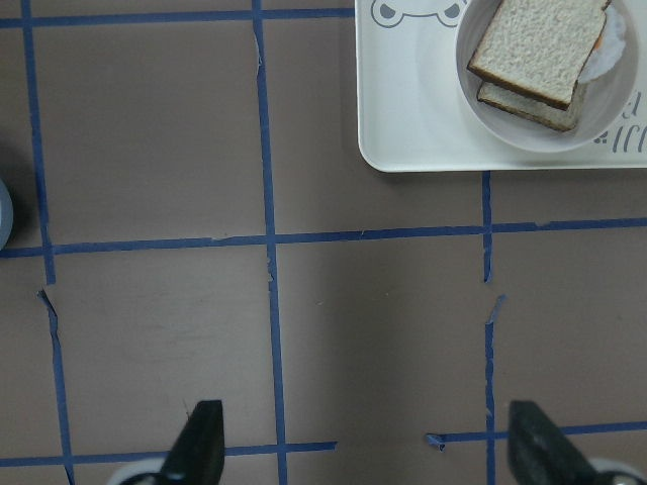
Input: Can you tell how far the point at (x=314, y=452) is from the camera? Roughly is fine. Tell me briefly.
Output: The depth of the point at (x=314, y=452) is 53 cm.
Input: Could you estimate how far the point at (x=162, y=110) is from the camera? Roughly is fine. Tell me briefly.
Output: The depth of the point at (x=162, y=110) is 49 cm.
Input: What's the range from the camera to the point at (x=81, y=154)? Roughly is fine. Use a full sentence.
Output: The photo places the point at (x=81, y=154) at a depth of 49 cm.
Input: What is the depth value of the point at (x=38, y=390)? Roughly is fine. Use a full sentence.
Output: The point at (x=38, y=390) appears at a camera distance of 51 cm.
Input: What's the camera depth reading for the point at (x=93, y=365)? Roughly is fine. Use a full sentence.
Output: The z-distance from the camera to the point at (x=93, y=365) is 51 cm.
